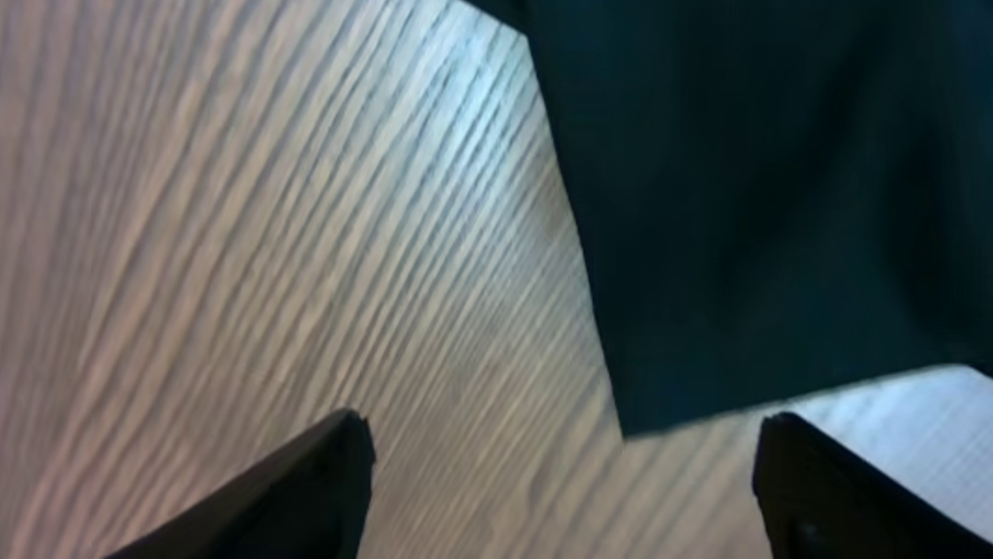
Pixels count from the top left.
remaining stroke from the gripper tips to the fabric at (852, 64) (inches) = 4.0
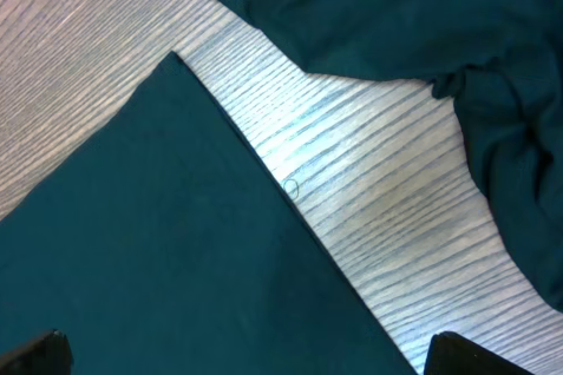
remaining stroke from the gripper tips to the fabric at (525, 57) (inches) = 6.5
